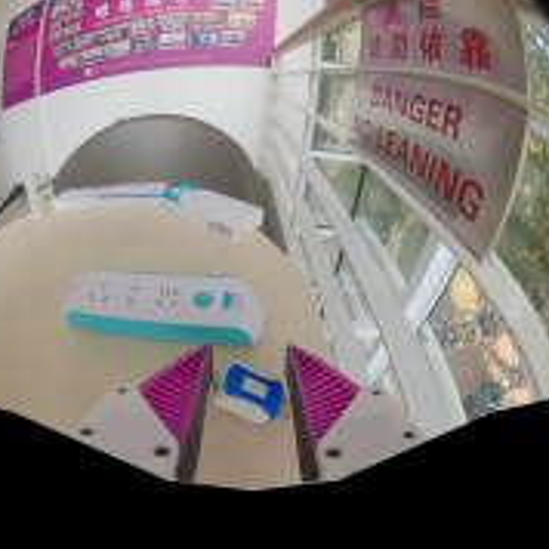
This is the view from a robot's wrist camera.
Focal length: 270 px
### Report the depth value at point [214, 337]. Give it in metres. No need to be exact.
0.22 metres

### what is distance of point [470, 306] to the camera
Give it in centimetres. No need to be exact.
117 centimetres

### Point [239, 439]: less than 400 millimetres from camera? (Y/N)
Y

